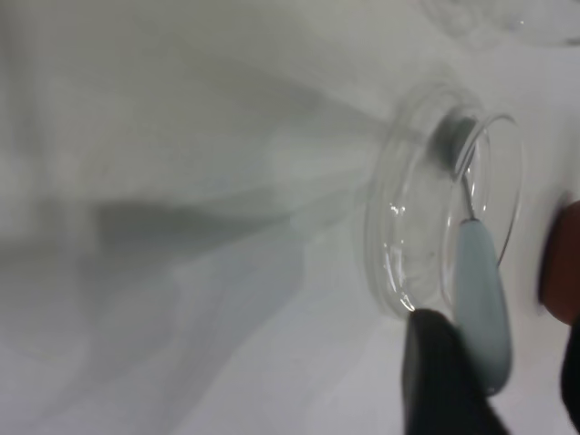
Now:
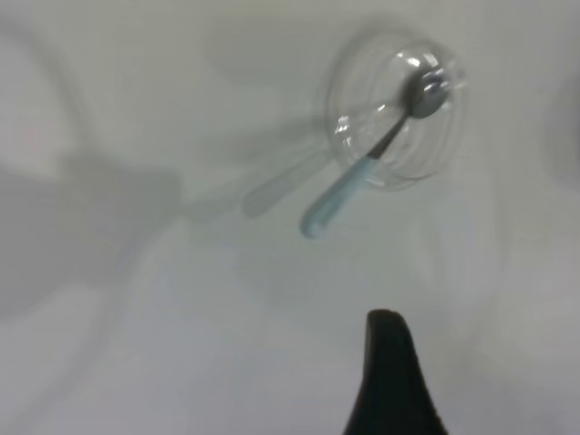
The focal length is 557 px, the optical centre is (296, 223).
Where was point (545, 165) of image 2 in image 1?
[518, 282]
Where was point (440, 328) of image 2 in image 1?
out of view
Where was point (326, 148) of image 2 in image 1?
[359, 240]
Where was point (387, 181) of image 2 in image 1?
[406, 297]
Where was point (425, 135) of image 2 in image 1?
[450, 234]
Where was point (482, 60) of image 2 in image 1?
[508, 147]
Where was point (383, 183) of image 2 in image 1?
[402, 299]
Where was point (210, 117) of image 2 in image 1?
[223, 159]
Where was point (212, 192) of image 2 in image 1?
[192, 312]
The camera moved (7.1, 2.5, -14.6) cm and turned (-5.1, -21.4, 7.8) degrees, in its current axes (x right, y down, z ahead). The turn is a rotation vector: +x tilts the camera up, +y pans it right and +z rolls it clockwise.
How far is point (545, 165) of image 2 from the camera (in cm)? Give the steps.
Match in image 1: (518, 282)
Lens distortion: small
With the camera's turn undone = (518, 282) rotated by (5.1, 21.4, -7.8) degrees = (820, 185)
Disparity in x = 820 − 545 = 275 px
Pixels from centre = 820 − 296 = 524 px
Depth = (focal length × move right − pixels from centre × move ahead) ÷ disparity = (557 × 7.1 − 524 × (-14.6)) ÷ 275 = (3954.7 − (-7650.4)) ÷ 275 = 11605.1 ÷ 275 = 42.2 cm
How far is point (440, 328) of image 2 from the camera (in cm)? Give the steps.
Match in image 1: out of view, so can't triangulate
Depth ≈ 39.4 cm
